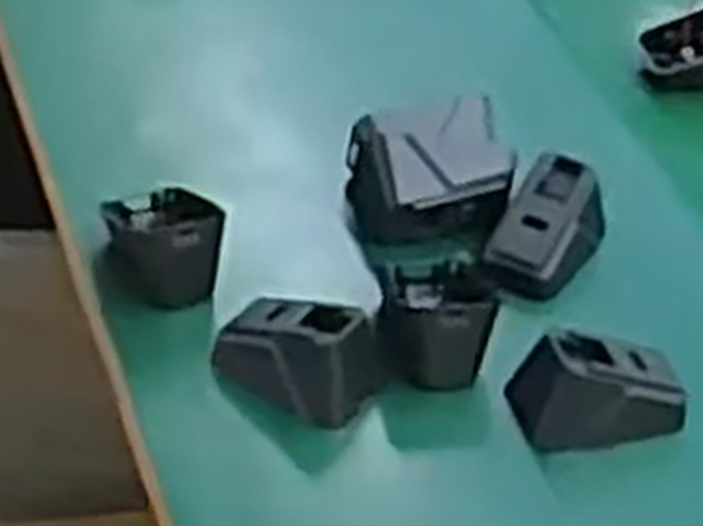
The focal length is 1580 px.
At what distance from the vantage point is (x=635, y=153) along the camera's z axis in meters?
0.843

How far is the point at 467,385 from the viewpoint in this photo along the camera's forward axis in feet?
2.197

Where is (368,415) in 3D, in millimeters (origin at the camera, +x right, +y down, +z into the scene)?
(7, 65, 668)

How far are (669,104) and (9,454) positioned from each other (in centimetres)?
48.7

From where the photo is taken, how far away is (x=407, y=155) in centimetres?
73.5

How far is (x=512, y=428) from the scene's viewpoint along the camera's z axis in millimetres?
671

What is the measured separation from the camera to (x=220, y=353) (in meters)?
0.688

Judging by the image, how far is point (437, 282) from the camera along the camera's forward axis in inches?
27.92

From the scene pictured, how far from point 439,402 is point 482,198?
0.110 m

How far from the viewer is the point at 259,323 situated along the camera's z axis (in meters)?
0.665

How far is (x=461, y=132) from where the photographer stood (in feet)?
2.476

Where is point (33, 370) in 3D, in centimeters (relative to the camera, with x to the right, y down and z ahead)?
(-20.5, 6.9, 100.3)

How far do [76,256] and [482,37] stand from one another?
1.083 ft

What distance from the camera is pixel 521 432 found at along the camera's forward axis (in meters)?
0.670

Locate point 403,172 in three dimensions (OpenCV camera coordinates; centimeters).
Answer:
(2.3, -4.1, 73.2)
